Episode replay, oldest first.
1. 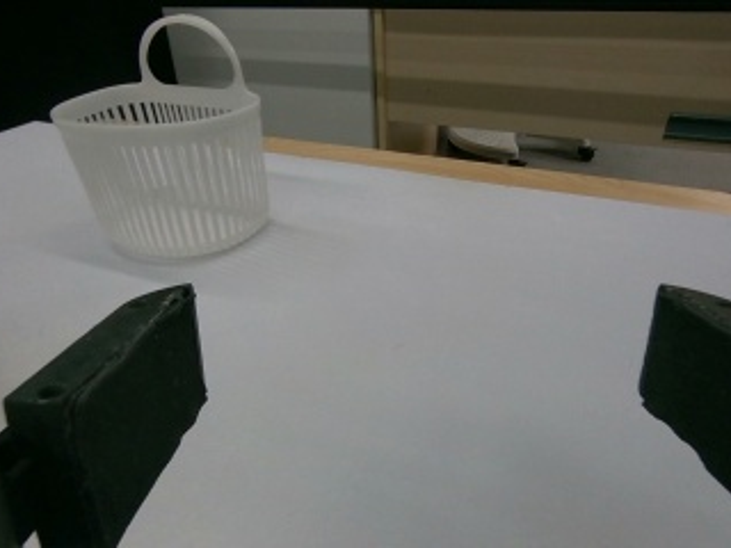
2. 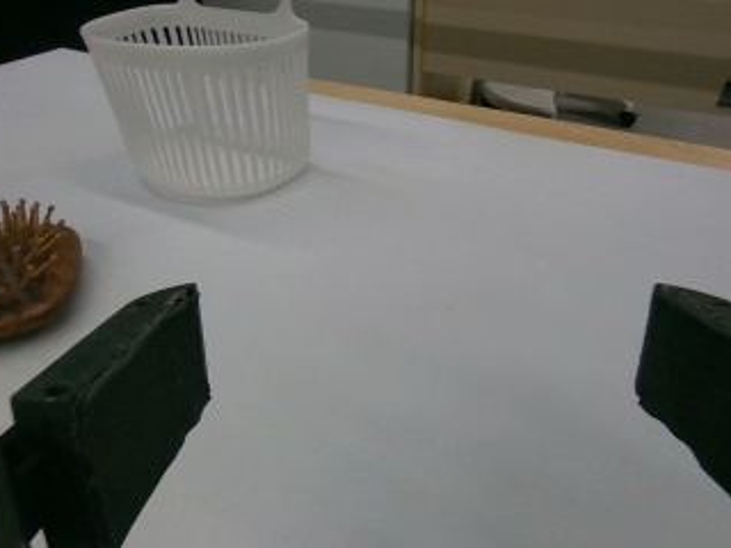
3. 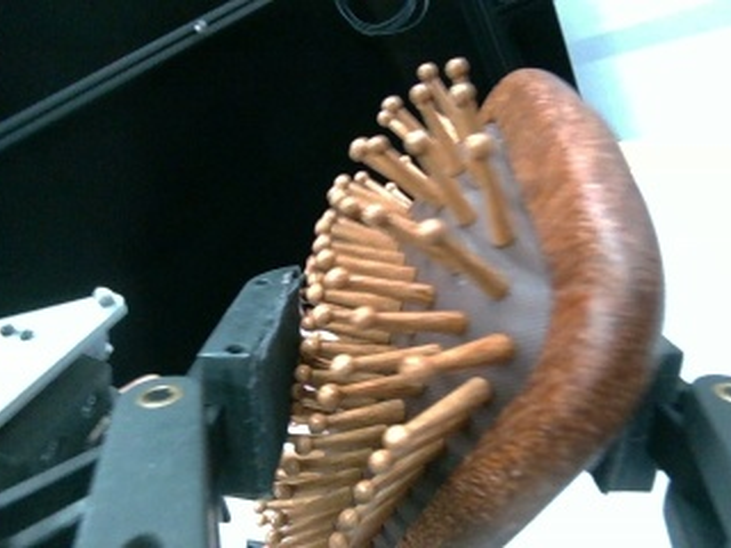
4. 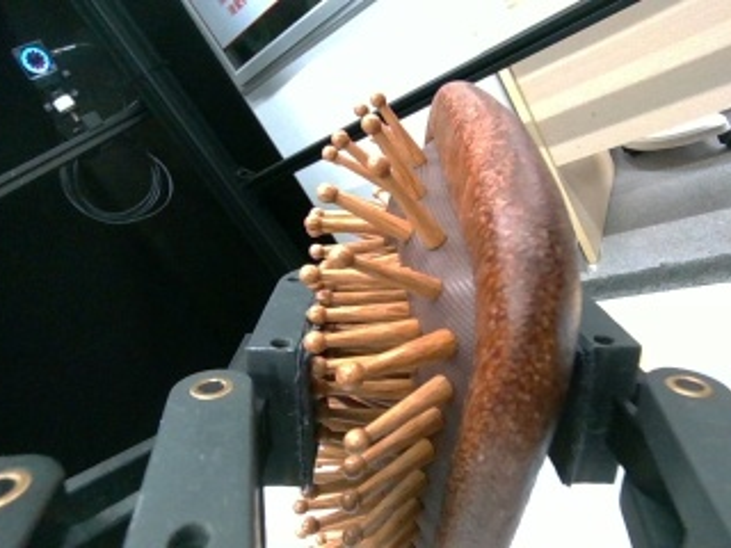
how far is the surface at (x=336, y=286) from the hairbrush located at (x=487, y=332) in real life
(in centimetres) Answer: 3.6
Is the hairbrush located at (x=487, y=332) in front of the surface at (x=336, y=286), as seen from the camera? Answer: yes
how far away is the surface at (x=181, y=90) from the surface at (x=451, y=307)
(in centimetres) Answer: 141.7
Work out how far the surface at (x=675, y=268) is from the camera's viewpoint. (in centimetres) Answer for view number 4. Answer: 120.0
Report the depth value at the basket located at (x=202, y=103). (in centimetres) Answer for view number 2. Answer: 27.6
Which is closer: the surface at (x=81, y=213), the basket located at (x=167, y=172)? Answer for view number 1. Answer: basket located at (x=167, y=172)
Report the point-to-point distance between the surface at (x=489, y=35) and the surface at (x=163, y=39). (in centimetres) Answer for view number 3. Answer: 83.0
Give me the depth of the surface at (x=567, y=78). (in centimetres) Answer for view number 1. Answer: 127.9
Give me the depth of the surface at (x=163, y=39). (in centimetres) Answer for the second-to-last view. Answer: 109.5
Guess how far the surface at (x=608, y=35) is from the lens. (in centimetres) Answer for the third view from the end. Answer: 119.9
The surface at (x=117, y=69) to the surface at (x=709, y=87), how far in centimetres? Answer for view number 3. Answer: 145.1
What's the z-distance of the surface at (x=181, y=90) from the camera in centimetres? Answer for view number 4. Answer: 131.6
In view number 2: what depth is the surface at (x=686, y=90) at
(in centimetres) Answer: 119.1
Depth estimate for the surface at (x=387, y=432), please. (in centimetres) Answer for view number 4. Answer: 8.3
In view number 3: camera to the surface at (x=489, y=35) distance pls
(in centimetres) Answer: 133.6
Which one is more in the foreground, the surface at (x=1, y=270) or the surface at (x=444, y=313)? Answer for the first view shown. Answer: surface at (x=444, y=313)
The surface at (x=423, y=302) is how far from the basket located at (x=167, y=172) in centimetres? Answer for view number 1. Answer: 17.4
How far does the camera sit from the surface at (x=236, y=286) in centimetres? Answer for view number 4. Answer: 153.9
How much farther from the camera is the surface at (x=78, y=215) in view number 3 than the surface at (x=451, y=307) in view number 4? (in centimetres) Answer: 103.1
